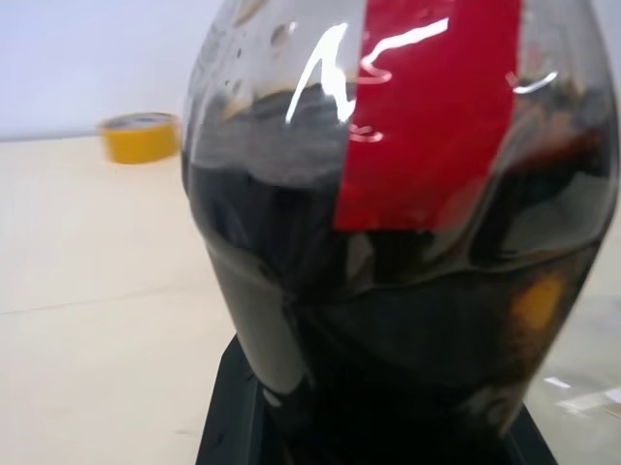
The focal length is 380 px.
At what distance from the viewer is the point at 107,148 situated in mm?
442

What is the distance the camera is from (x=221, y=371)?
0.230ft

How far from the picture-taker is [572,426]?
0.538ft

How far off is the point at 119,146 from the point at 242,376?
0.439 metres

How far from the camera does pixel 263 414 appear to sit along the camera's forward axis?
2.29 inches

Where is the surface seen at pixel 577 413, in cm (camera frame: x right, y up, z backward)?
(11.7, -7.9, -16.9)

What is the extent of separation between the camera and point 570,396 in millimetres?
175

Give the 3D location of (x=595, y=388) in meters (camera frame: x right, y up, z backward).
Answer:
(0.131, -0.072, -0.178)

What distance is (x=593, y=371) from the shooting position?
186 millimetres

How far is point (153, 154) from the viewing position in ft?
1.453

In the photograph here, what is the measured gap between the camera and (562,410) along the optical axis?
0.170 meters

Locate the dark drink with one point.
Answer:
[388,320]
